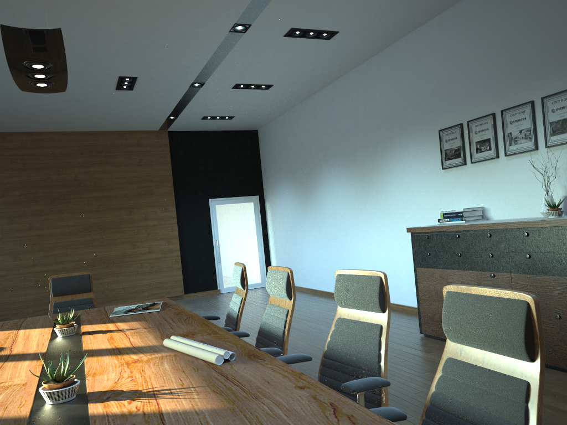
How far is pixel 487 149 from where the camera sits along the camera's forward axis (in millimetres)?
5331

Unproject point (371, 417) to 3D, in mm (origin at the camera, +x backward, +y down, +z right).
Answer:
(-1450, 539, 261)

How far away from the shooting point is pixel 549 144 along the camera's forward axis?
464 centimetres

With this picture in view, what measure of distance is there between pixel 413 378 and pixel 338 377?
1.86 metres

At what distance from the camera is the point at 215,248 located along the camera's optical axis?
439 inches

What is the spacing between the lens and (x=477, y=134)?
17.9 ft

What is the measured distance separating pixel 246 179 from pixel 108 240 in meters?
3.36

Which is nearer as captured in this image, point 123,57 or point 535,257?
point 535,257

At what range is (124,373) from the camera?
7.21 ft

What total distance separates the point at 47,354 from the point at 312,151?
702cm

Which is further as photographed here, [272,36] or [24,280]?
[24,280]

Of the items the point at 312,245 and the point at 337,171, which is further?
the point at 312,245

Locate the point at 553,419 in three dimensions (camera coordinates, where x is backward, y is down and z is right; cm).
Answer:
(-311, 117, 171)

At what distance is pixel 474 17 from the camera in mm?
5354

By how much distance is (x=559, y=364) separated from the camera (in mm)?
3961

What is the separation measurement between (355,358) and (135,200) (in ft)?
28.7

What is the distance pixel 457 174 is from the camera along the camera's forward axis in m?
5.81

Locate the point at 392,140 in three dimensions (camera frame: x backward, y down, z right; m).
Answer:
(-6.90, -1.33, 1.53)

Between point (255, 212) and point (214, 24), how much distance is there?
631 centimetres

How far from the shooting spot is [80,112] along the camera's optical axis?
8555mm

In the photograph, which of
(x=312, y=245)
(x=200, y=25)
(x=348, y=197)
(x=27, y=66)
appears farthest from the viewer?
(x=312, y=245)

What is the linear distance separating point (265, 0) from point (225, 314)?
197 inches

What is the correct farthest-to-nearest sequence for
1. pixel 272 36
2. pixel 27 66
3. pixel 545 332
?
pixel 272 36 → pixel 545 332 → pixel 27 66
